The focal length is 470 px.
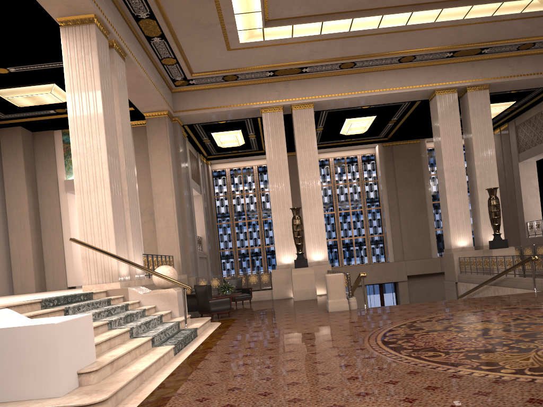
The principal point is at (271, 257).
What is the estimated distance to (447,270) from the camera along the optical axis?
15.7m

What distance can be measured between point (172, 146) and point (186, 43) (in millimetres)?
3491

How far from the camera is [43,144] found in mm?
15699

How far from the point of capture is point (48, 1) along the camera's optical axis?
337 inches

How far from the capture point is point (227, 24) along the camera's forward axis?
11.8 metres

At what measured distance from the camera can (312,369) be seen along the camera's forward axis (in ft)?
16.3

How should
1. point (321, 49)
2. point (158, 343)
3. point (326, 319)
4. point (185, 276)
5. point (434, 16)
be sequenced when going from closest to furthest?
point (158, 343), point (326, 319), point (434, 16), point (321, 49), point (185, 276)

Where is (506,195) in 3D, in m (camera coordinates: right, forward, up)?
(10.70, 21.26, 2.79)

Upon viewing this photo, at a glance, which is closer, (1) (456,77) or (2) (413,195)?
(1) (456,77)

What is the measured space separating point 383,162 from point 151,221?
39.0 ft

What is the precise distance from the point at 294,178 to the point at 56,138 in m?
10.6

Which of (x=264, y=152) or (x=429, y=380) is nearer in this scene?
(x=429, y=380)

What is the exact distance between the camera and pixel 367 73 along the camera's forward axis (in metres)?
15.3

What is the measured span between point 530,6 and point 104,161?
1169 centimetres

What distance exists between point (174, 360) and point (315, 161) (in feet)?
35.0

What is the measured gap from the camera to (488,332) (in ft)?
20.1

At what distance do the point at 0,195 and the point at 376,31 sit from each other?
12603mm

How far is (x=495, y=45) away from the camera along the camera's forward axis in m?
14.5

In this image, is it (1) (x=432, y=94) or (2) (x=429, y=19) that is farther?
(1) (x=432, y=94)

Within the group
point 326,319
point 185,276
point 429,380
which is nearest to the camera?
point 429,380

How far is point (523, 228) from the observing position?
2021cm

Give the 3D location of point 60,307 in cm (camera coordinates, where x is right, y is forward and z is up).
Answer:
(-305, 677, -72)

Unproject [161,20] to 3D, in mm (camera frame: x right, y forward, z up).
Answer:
(-2625, 11200, 5678)
